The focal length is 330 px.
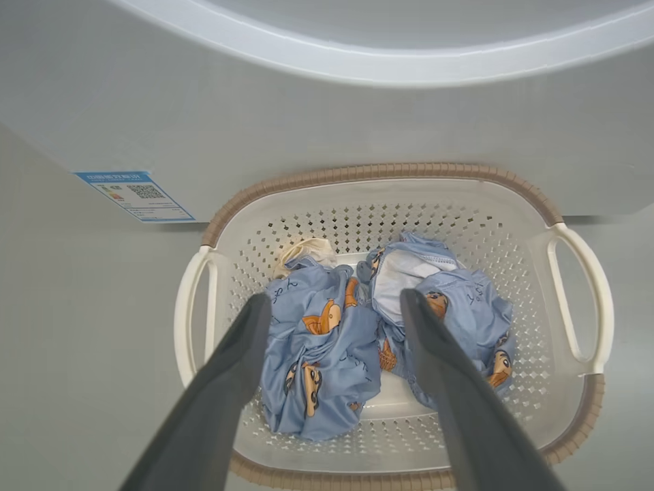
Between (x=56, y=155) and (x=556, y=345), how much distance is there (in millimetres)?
427

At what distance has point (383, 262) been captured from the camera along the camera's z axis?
0.33 metres

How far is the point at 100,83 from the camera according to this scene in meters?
0.20

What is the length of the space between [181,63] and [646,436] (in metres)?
0.53

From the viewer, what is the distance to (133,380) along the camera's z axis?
0.36m

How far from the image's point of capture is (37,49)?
18.1 centimetres

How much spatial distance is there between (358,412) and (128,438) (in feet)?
0.82

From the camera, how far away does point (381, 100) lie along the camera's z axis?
0.694 ft

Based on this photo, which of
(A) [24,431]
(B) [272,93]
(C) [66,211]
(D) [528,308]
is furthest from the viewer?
(C) [66,211]

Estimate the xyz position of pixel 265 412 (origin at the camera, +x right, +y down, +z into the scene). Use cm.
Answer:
(-5.3, 14.4, 28.1)

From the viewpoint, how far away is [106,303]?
0.40 metres

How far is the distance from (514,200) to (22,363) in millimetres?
551

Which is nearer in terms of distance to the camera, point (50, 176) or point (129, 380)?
point (129, 380)

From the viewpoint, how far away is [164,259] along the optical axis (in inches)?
16.18

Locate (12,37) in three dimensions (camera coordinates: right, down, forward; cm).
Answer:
(-16.7, -11.1, 17.3)

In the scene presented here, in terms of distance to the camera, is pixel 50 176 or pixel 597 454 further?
pixel 50 176

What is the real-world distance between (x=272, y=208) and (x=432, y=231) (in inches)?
6.43

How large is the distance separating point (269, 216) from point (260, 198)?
2.5 cm

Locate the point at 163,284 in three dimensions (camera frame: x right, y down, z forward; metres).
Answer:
(-0.196, 0.047, 0.401)

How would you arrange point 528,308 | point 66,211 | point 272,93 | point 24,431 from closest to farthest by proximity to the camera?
point 272,93 < point 528,308 < point 24,431 < point 66,211

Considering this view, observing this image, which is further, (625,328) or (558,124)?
(625,328)

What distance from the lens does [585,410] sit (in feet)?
0.68

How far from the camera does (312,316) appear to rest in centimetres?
27.7
